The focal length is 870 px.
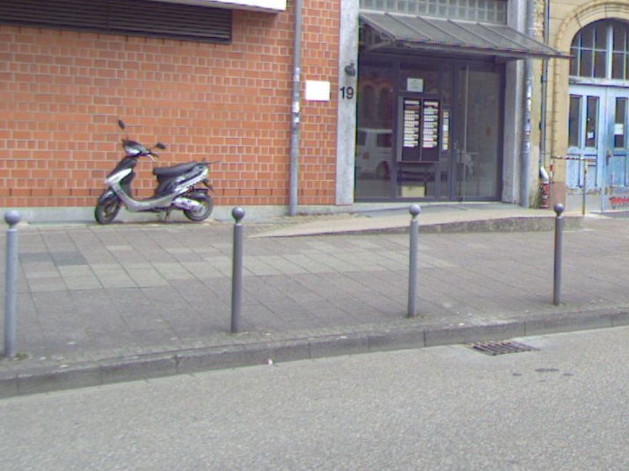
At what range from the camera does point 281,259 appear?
972 cm

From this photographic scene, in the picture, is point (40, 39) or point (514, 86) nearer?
point (40, 39)

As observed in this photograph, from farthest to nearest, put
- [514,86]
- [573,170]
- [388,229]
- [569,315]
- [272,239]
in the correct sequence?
[573,170], [514,86], [388,229], [272,239], [569,315]

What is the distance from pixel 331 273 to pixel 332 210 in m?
4.70

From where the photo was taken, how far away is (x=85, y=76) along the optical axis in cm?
1280

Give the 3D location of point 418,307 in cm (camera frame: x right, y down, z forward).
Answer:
(92, 62, 764)

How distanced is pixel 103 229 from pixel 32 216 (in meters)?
1.64

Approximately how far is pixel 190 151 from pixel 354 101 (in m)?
4.24

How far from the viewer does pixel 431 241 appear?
11.3 metres

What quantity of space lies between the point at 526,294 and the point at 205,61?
6.93m

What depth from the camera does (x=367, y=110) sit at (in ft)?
54.5

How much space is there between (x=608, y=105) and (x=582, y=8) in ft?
6.50

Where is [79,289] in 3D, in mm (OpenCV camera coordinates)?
(-1985, 431, 8075)

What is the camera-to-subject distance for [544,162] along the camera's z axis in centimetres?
1414

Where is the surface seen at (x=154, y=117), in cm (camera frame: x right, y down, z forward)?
(-227, -167, 1317)

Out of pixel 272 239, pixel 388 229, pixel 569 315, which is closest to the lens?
pixel 569 315

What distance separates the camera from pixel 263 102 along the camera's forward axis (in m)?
13.7

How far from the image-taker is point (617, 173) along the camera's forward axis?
16664mm

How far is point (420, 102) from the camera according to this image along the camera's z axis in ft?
48.5

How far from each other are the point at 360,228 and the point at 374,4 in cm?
432

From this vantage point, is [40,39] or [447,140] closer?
[40,39]

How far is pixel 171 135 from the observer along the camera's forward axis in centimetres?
1330

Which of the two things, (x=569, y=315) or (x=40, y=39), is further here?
(x=40, y=39)
